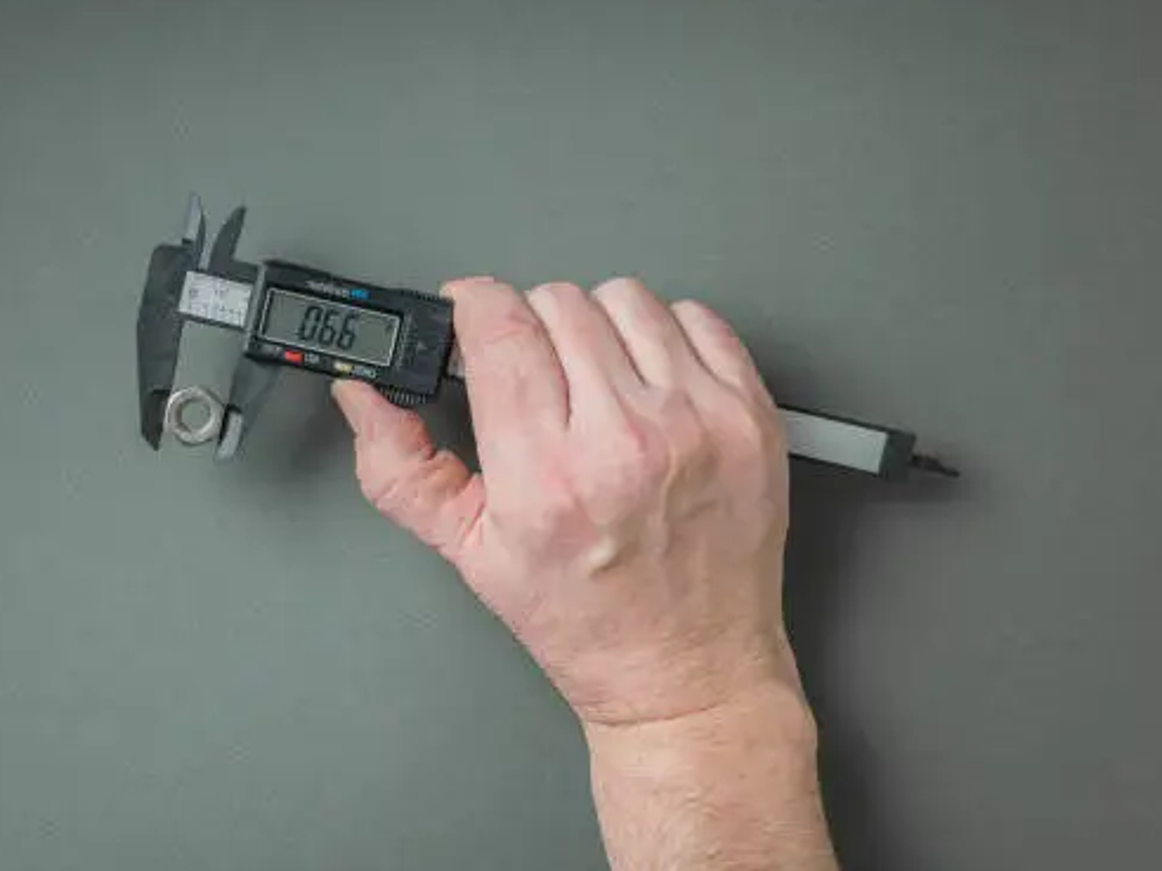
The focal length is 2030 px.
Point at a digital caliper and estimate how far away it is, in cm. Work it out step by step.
Location: (357, 352)
Edges: (145, 310), (952, 473)
Span in pixels = √((952 - 145)² + (473 - 310)²) = 823 px
True span ≈ 24.3 cm
Depth = focal length × true span / span in pixels = 2030 × 24.3 / 823 = 59.9 cm
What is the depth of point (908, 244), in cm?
65.4
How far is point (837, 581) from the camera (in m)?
0.65
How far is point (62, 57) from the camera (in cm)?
65.6
